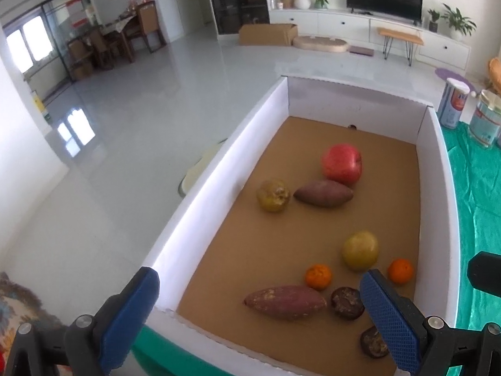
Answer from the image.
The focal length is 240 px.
Q1. I need the yellow pear seen at (359,250) at the yellow-brown pear seen at (273,195). Do I move it left or right in the picture?
A1. Left

Q2. Compared to the red apple, is the white-walled cardboard box seen at (222,160) more to the left or to the right in this photo?
A2. Left

Q3. With the sweet potato as reference, answer right or left: where is the white-walled cardboard box seen at (222,160) in the image?
A3. Left

Q4. As the frame is displayed, does the red apple sit down or up from the yellow pear seen at (359,250)?
A4. Up

Q5. Is the sweet potato narrow enough for a 0.06 m grip? (yes/no)
A5. Yes

Q6. Looking at the gripper camera image, is the yellow-brown pear seen at (273,195) wider than 0.1 m? (yes/no)
A6. No

Q7. For moving the white-walled cardboard box seen at (222,160) to the yellow pear seen at (359,250), state the direction in the image: up or down.
A7. Down

Q8. To reach the yellow pear seen at (359,250), which vertical direction in the picture must the sweet potato travel?
A8. Down

